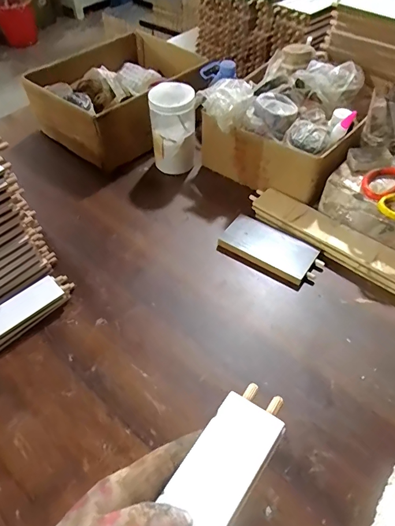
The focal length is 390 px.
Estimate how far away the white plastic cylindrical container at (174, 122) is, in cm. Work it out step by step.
Edge pixels: (172, 81), (173, 175)
Actual size ≈ 18.3 cm
Size in pixels = √((173 − 172)² + (175 − 81)²) = 94 px
Distance = focal length × actual size / size in pixels = 390 × 18.3 / 94 = 75.9 cm
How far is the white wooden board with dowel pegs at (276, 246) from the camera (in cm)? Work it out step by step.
Edge pixels: (231, 223), (322, 268)
Actual size ≈ 17.2 cm
Size in pixels = √((322 − 231)² + (268 − 223)²) = 102 px
Distance = focal length × actual size / size in pixels = 390 × 17.2 / 102 = 65.8 cm
